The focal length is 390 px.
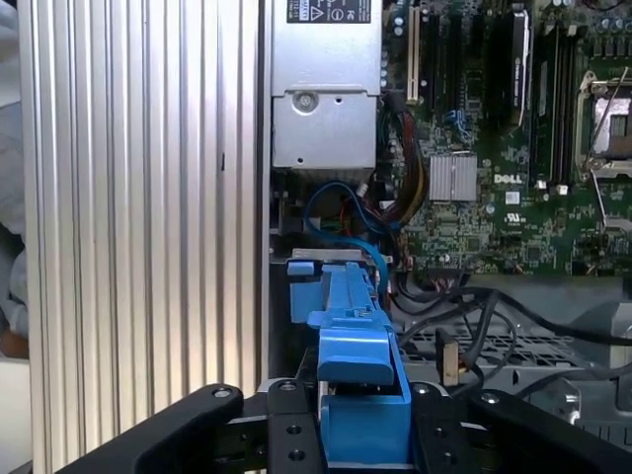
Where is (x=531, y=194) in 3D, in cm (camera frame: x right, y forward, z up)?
(20.6, 37.1, 4.6)

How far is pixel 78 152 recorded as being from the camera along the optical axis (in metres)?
0.409

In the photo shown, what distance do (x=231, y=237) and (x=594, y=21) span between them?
400mm

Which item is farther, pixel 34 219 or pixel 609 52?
pixel 34 219

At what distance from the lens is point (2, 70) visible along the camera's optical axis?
58.1cm

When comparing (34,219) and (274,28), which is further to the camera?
(34,219)

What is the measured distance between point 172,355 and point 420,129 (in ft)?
1.150

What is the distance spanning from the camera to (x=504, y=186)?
372 mm

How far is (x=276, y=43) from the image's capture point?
23.3 cm

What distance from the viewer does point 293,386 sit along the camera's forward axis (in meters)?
0.115

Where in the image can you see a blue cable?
(381, 270)

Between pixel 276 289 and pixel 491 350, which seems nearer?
pixel 276 289

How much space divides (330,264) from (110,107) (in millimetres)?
318

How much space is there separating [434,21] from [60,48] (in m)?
0.379

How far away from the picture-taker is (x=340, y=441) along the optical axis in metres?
0.103

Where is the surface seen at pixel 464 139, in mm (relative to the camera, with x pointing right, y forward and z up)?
(141, 371, 97)

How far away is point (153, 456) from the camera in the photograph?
0.083 metres

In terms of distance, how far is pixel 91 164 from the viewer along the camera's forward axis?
413mm
